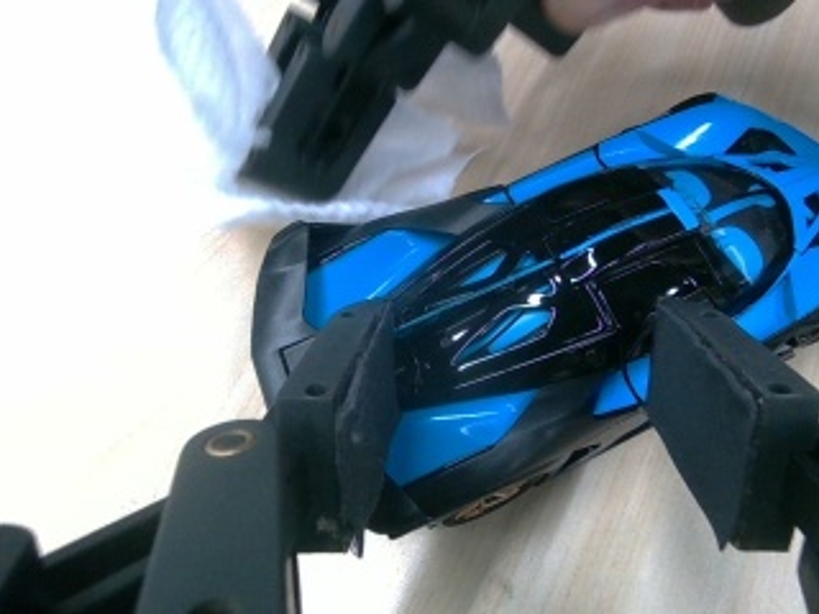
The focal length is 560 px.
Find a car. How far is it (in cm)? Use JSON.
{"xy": [707, 211], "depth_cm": 10.7}
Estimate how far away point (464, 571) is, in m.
0.116
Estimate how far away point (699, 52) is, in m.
0.190
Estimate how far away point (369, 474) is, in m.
0.077
